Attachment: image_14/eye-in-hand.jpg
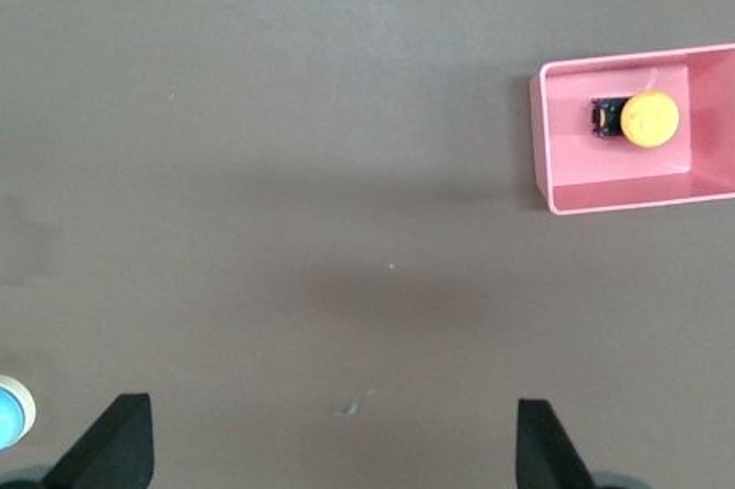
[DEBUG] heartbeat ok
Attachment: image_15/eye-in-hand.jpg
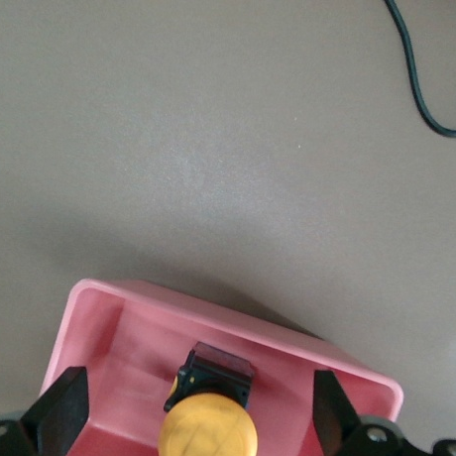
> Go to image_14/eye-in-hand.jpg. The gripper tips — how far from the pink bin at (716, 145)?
422 mm
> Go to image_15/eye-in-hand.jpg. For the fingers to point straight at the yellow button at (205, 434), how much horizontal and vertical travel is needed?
right 1 mm, then down 14 mm
